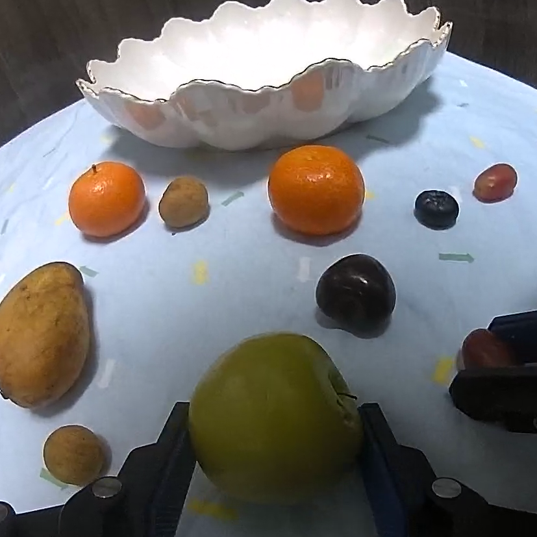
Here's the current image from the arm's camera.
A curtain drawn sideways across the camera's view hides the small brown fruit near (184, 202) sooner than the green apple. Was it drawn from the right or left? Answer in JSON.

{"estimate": "left"}

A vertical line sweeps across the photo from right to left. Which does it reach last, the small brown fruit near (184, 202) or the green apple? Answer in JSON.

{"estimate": "the small brown fruit"}

